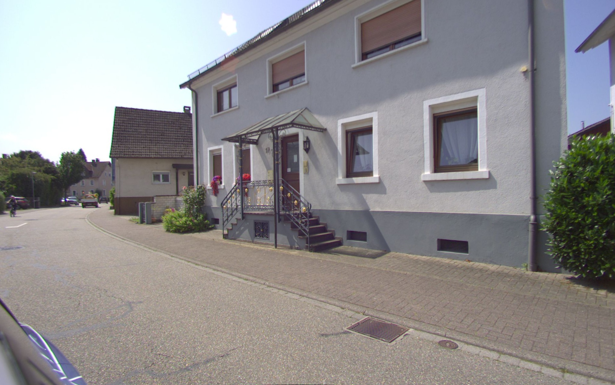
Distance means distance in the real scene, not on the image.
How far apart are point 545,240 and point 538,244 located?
0.39 ft

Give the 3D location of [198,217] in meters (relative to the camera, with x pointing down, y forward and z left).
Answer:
(1.05, 13.33, 4.36)

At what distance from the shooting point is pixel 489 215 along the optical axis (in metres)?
5.78

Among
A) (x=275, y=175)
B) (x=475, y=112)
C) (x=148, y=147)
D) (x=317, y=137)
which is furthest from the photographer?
(x=148, y=147)

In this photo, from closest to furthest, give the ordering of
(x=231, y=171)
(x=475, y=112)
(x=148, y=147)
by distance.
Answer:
(x=475, y=112)
(x=231, y=171)
(x=148, y=147)

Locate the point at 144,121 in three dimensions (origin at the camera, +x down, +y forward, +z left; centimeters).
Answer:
(-603, 2853, 1411)

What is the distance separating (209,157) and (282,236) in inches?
242

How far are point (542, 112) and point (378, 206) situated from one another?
3.51 m

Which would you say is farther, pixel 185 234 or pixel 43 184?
pixel 43 184

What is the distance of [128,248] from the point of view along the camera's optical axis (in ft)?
31.3

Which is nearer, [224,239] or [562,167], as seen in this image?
[562,167]

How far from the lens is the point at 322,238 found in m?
8.06

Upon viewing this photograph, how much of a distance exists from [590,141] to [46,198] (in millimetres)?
65746

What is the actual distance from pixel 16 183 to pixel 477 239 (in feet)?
195

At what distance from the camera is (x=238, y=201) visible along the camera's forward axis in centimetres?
1143

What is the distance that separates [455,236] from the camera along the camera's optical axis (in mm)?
6221

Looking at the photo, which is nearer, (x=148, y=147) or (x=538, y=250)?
(x=538, y=250)

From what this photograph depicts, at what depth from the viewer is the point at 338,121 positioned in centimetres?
830

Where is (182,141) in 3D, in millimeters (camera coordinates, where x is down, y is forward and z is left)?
(-4334, 28279, 10626)

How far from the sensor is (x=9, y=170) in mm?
49762

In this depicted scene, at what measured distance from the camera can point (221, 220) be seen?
39.9ft

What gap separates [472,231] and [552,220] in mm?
1343

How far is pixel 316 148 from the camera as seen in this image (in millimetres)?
8812
